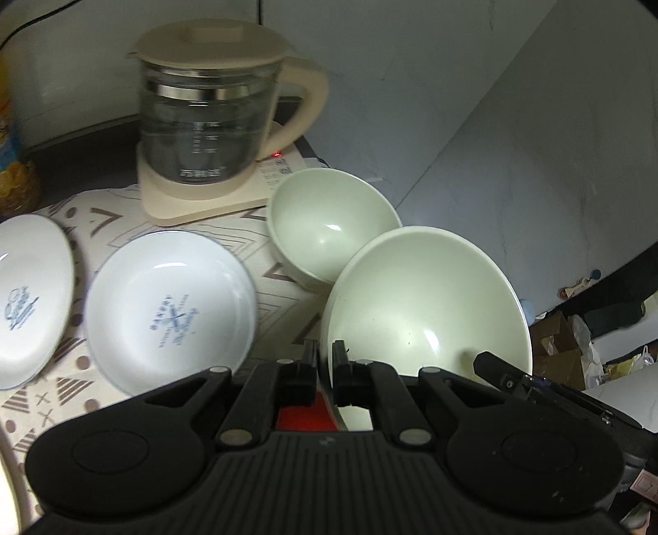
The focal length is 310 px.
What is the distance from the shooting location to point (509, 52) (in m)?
0.50

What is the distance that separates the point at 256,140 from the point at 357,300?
0.706ft

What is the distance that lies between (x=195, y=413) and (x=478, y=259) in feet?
0.58

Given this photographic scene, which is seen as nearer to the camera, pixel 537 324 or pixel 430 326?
pixel 430 326

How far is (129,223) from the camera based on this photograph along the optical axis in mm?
297

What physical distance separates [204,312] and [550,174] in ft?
2.60

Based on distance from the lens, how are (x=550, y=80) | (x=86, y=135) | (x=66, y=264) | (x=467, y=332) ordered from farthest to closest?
(x=550, y=80), (x=86, y=135), (x=66, y=264), (x=467, y=332)

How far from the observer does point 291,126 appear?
1.114 feet

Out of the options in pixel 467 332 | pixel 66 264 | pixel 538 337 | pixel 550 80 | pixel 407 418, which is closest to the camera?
pixel 407 418

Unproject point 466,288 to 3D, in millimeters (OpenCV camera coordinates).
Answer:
(95, 10, 192)

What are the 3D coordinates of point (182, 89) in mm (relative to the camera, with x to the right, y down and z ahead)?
(-118, -152, 199)

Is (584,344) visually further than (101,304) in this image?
Yes

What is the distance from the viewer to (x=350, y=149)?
2.144 ft

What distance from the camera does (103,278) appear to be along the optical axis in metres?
0.24

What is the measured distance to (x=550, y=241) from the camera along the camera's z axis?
2.083ft

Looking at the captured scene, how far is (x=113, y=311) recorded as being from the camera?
0.796ft

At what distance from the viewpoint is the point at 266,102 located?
26.3 centimetres

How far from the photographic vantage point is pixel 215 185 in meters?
0.31

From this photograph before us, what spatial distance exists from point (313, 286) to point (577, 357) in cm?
108.0

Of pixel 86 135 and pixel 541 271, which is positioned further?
pixel 541 271

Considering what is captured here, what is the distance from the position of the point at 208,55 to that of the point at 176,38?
5.5 centimetres

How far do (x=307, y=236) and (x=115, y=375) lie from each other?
0.854 feet

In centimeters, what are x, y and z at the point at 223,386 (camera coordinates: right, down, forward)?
(-3.1, 3.4, 8.6)
